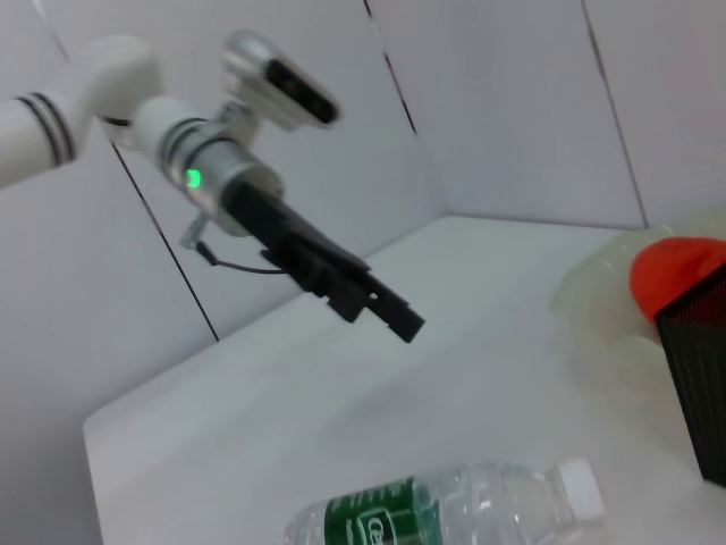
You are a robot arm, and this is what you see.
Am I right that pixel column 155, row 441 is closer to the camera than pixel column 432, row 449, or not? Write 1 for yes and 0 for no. 0
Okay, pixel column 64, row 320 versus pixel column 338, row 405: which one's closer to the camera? Pretty sure it's pixel column 338, row 405.
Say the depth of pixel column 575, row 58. Maybe 70.6 cm.
